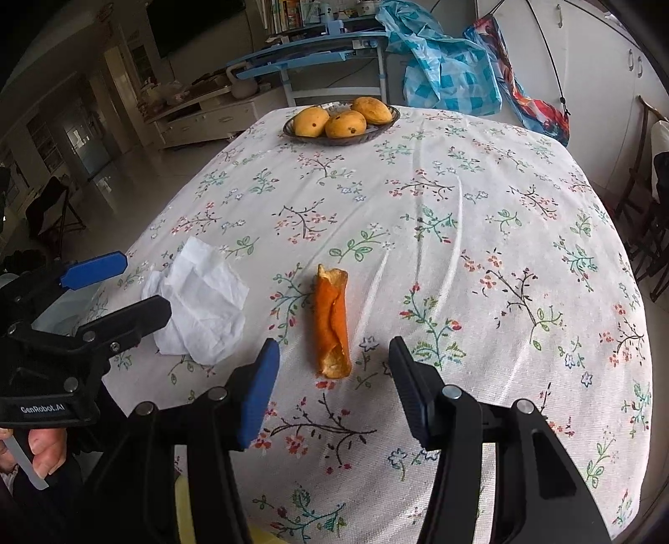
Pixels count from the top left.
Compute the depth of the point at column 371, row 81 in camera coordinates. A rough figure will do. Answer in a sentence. The point at column 371, row 81 is at a depth of 107 cm.
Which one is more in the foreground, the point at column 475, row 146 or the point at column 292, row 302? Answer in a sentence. Of the point at column 475, row 146 and the point at column 292, row 302, the one in front from the camera's view is the point at column 292, row 302.
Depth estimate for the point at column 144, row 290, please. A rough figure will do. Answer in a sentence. The camera depth at the point at column 144, row 290 is 17 cm.
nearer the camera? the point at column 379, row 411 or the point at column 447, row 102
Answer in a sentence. Of the point at column 379, row 411 and the point at column 447, row 102, the lower depth value goes to the point at column 379, row 411.
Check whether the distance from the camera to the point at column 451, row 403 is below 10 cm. Yes.
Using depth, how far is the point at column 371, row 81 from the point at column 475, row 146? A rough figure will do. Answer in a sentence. In the real scene, the point at column 371, row 81 and the point at column 475, row 146 are separated by 123 cm, point to point.
